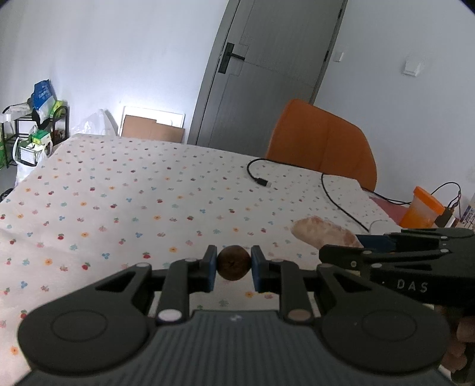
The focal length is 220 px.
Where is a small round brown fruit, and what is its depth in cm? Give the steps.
Location: (233, 262)
Edges: (234, 245), (234, 281)
Apparent size = 281 - 245 = 36 px
Physical size ~ 2.2 cm
Distance = focal length * physical size / apparent size = 220 * 2.2 / 36 = 13.4 cm
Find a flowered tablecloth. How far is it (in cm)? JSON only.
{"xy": [133, 207], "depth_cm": 22.7}
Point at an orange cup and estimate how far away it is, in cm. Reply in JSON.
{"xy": [423, 207], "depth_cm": 37.7}
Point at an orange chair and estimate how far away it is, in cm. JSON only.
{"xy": [321, 142], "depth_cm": 71.2}
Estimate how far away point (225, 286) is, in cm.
18.0
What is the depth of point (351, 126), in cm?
73.4
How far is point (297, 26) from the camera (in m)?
1.23
